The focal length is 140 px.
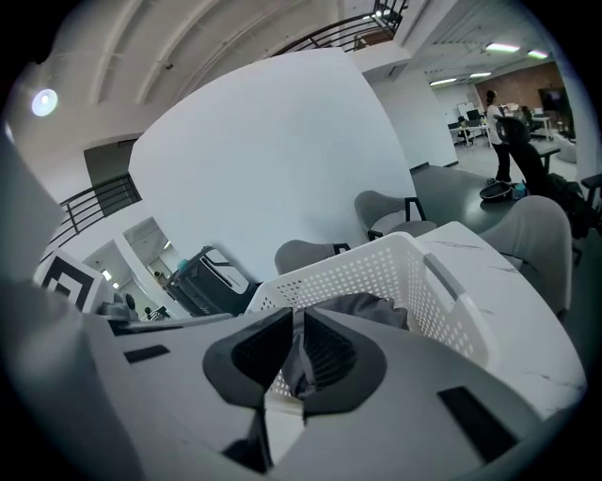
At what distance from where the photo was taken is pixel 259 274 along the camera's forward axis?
2028mm

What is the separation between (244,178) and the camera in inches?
53.11

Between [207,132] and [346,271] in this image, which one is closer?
[346,271]

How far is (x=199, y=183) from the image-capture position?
1.492 metres

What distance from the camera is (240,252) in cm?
188.6

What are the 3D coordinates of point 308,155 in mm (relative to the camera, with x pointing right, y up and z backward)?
(65, 716, -1119)

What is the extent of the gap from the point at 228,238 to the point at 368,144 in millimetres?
1921

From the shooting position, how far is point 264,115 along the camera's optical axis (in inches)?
39.41

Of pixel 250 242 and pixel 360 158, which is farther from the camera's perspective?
pixel 250 242

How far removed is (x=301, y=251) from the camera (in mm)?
994

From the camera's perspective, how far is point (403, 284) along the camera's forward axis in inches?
11.04

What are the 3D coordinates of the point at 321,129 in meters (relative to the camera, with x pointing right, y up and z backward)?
(0.170, 0.900, -0.991)

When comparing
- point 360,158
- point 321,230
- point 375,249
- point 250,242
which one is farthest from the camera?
point 250,242

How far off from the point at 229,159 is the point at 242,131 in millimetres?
315

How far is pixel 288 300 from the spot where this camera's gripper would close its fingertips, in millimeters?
286

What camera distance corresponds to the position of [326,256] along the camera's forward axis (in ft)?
3.308

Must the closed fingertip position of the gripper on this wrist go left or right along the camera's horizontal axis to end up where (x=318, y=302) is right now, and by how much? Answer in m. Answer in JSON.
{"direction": "right", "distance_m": 0.053}

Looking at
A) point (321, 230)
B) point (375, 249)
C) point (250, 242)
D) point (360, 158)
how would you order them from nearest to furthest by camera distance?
1. point (375, 249)
2. point (360, 158)
3. point (321, 230)
4. point (250, 242)

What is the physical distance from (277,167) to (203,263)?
4.681ft

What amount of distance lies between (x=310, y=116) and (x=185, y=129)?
150.9cm

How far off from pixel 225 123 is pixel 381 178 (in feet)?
5.195

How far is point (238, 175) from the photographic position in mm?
1342

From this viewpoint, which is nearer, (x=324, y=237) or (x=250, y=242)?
(x=324, y=237)

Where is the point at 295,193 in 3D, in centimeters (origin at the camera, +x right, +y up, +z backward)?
(-4.5, 43.2, -131.1)

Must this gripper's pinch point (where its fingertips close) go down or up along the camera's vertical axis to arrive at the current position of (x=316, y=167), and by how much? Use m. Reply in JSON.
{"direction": "up", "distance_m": 0.671}

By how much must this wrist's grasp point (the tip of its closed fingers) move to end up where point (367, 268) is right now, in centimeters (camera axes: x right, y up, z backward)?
(15.1, -1.2, -17.9)

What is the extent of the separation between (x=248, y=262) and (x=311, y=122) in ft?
6.008
